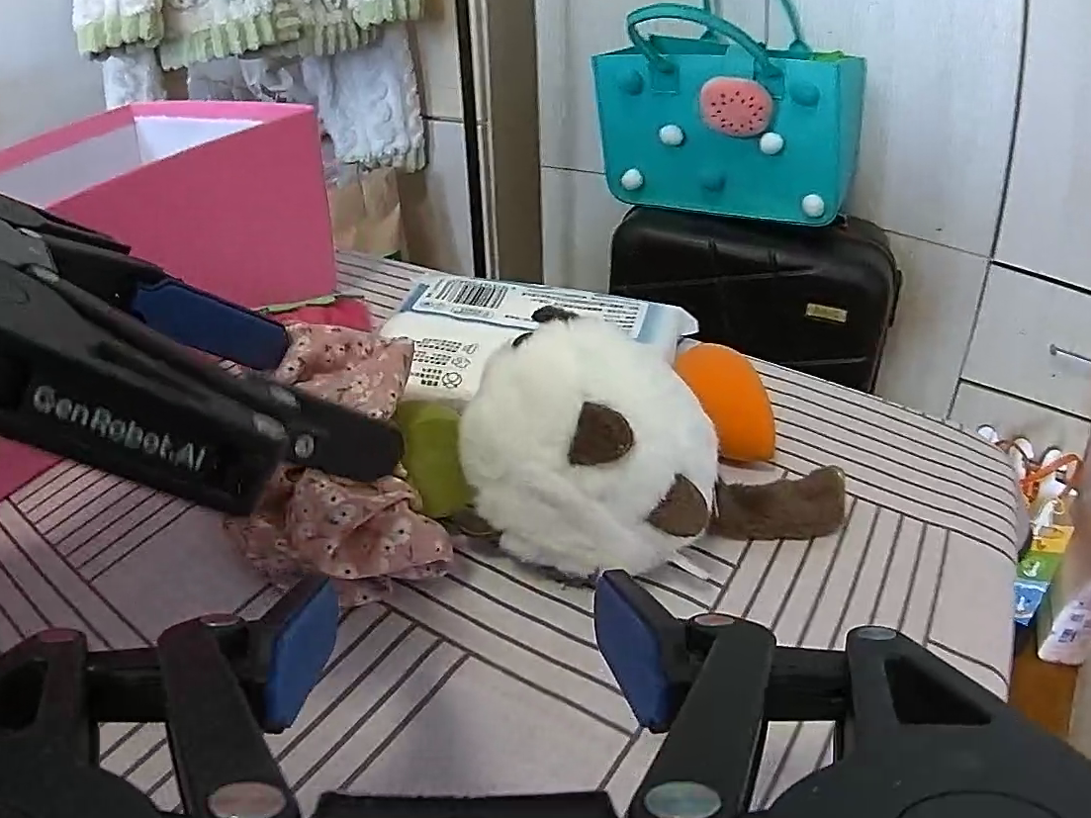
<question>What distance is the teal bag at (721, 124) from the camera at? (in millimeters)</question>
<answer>714 millimeters.</answer>
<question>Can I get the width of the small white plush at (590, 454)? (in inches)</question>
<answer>2.7 inches.</answer>
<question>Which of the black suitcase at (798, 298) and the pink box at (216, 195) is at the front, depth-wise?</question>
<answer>The pink box.</answer>
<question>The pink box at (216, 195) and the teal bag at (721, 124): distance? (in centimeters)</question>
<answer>60.1 centimeters.</answer>
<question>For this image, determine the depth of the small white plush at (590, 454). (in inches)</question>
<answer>7.4 inches.</answer>
